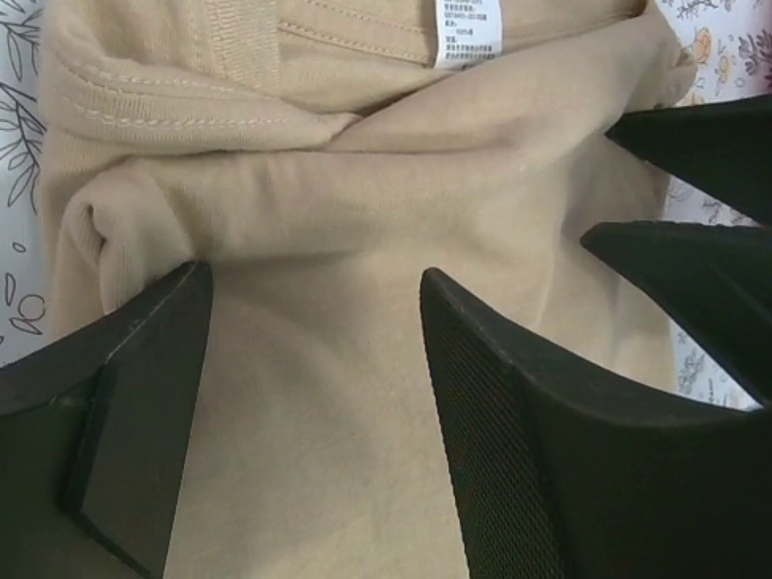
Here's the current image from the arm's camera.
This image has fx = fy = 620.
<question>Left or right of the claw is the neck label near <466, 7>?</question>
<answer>right</answer>
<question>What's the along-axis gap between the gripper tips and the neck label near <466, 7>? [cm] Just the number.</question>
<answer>9</answer>
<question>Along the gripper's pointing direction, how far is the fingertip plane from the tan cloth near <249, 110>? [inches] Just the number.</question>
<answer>1</answer>
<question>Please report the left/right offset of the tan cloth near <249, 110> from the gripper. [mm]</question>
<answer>left 14</answer>
